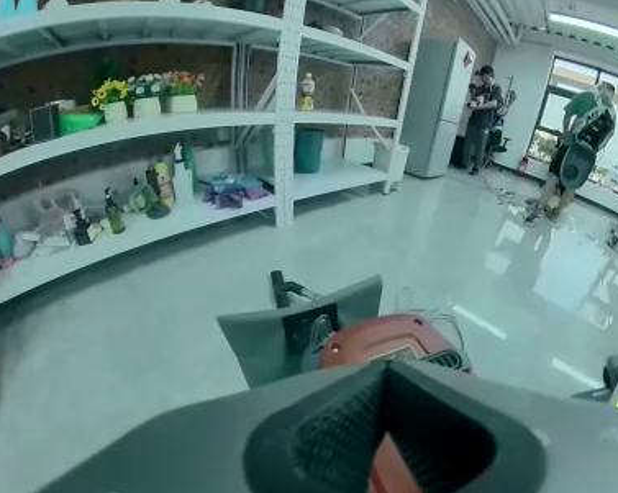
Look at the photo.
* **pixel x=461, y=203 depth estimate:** 1.8m
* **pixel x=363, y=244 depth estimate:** 1.2m
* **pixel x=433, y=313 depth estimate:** 0.8m
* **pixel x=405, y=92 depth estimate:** 1.4m
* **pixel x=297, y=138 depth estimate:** 1.5m
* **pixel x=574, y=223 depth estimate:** 1.7m
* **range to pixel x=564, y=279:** 0.9m
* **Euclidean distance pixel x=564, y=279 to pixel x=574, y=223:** 1.6m
